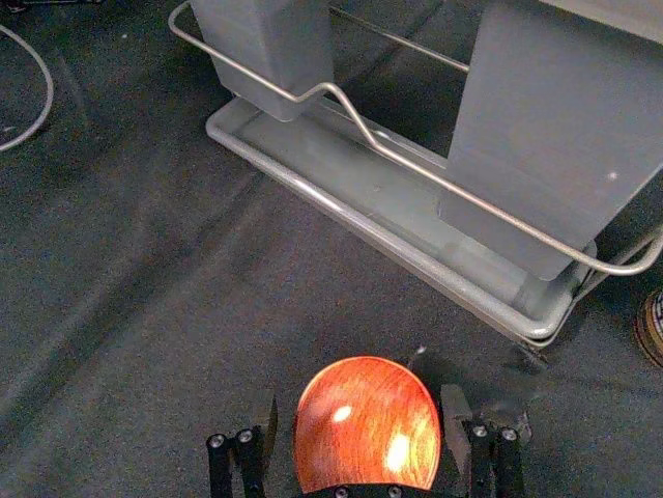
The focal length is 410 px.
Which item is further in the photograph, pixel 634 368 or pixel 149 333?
pixel 149 333

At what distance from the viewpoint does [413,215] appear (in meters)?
0.23

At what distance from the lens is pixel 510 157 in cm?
13.9

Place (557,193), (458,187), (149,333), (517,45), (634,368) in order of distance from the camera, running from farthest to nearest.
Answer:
(149,333) > (634,368) > (458,187) > (557,193) > (517,45)

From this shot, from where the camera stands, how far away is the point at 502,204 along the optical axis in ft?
0.52

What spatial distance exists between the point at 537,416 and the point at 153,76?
13.76 inches

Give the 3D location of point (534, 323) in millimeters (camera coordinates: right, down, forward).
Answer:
(96, 34, 192)

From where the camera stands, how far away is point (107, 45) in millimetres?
348

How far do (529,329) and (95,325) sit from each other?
234 mm

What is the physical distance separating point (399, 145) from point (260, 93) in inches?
3.49

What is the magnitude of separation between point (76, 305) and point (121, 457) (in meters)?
0.09

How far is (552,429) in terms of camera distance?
7.44 inches

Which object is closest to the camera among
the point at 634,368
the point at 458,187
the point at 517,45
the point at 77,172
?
the point at 517,45

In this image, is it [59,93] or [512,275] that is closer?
[512,275]

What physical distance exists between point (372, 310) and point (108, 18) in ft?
1.18

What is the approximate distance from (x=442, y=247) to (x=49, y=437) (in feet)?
0.76

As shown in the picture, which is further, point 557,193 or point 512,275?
point 512,275

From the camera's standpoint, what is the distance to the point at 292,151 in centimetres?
26.1

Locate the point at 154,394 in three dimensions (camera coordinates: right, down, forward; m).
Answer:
(-0.093, 0.077, 0.215)

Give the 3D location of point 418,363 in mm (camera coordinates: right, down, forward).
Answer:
(44, 57, 206)

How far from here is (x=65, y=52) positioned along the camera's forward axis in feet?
1.14

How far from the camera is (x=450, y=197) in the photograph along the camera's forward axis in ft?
0.58

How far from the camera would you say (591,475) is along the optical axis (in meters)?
0.18
